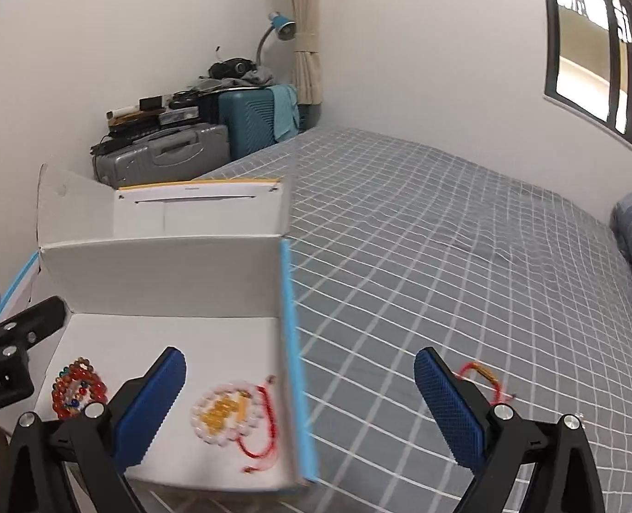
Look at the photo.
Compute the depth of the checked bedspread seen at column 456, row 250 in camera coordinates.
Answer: 54.6 cm.
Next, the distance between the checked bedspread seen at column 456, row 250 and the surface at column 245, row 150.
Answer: 79.5 cm.
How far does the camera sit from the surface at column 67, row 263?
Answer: 25.7 cm.
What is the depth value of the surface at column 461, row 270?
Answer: 48.4 cm.
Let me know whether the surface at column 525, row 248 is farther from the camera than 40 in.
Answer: No.
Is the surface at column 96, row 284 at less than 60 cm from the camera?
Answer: Yes.
